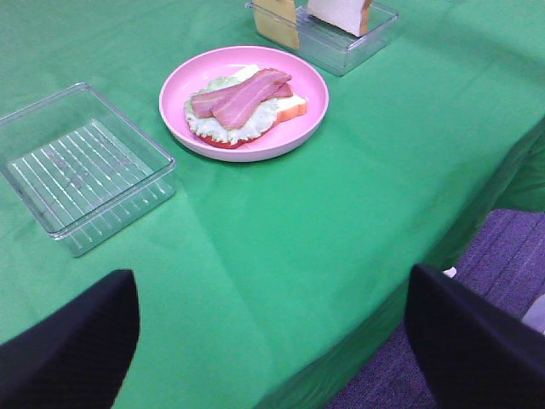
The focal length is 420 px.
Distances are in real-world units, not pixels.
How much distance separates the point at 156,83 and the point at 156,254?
0.917 ft

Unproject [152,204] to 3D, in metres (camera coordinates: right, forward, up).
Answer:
(-0.124, 0.443, -0.019)

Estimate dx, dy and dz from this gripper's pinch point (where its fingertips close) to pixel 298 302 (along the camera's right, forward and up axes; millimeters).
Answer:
(25, 260, -74)

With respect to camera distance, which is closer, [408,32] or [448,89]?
[448,89]

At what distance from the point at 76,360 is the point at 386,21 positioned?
0.622 meters

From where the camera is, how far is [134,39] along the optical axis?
670 mm

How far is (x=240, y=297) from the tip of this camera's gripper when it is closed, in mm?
274

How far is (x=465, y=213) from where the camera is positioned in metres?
0.483

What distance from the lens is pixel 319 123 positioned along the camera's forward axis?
19.62 inches

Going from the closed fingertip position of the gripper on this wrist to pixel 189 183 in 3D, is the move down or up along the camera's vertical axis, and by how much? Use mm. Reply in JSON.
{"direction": "up", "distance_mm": 34}

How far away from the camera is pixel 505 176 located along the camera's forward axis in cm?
57.5

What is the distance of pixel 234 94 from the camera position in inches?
20.30

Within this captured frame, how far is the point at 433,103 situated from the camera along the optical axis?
0.562 m

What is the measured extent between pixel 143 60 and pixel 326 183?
0.350m

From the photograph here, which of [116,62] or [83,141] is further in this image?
[116,62]

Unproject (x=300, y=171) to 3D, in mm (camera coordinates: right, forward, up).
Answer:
(34, 483, 16)

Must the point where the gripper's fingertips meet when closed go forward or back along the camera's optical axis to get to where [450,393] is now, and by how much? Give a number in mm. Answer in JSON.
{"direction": "back", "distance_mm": 24}

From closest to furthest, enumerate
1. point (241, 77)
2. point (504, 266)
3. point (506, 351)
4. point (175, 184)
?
point (506, 351) → point (175, 184) → point (241, 77) → point (504, 266)

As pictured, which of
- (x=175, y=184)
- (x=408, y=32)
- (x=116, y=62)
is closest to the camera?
(x=175, y=184)

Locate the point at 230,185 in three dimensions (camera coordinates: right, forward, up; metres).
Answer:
(-0.045, 0.470, 0.001)

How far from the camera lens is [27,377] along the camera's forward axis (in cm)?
6.8

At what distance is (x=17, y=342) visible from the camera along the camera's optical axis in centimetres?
8.0

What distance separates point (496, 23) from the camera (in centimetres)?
69.4

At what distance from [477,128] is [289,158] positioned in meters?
0.242

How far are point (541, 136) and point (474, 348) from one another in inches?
25.37

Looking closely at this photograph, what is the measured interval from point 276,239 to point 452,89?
34.4 cm
